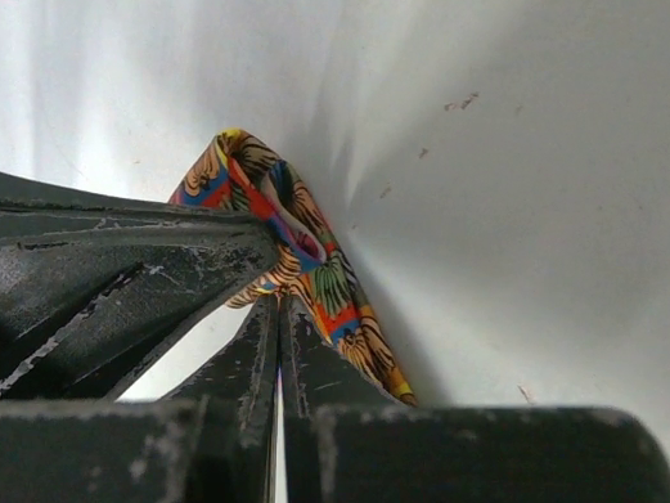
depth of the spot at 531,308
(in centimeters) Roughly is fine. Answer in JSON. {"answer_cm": 12}
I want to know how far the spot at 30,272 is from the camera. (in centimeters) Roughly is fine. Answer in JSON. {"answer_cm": 13}
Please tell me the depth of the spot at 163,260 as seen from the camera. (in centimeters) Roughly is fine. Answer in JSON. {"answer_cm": 14}
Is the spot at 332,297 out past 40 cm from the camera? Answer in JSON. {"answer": false}
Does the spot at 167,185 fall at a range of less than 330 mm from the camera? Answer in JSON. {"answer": true}
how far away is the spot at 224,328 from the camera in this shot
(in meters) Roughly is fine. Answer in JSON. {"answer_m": 0.21}
